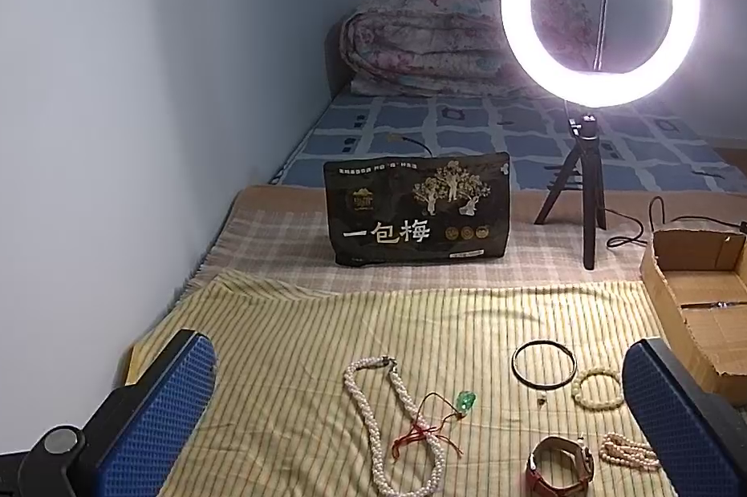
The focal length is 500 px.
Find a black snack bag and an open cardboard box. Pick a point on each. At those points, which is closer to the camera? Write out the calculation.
Black snack bag: pixel (416, 209), depth ≈ 63.7 cm
Open cardboard box: pixel (733, 324), depth ≈ 51.0 cm
Depths: 51.0 < 63.7
Closer: open cardboard box
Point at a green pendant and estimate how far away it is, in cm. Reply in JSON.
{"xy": [465, 401], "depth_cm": 45.6}
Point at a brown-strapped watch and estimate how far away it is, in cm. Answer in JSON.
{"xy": [562, 468], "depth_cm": 37.9}
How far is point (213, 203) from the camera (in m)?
0.713
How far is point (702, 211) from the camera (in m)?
0.768
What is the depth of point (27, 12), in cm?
31.0
